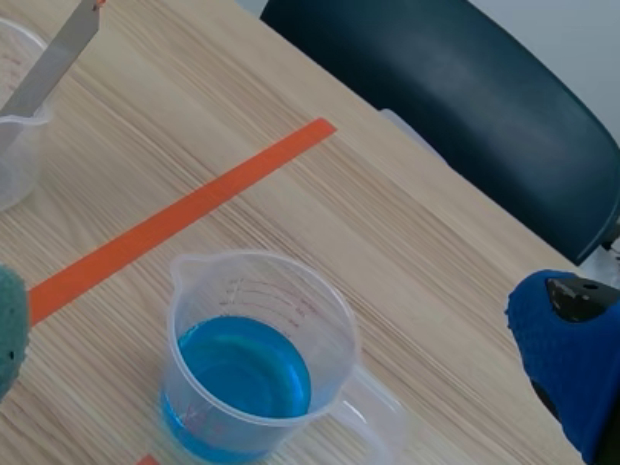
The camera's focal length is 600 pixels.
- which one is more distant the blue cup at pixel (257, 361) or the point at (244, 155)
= point at (244, 155)
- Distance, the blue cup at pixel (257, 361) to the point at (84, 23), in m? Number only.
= 0.197
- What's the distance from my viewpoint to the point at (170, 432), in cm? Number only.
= 31.7
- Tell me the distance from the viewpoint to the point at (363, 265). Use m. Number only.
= 0.445
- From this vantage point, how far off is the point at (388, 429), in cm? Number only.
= 27.3
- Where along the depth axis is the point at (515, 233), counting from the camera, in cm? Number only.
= 53.3
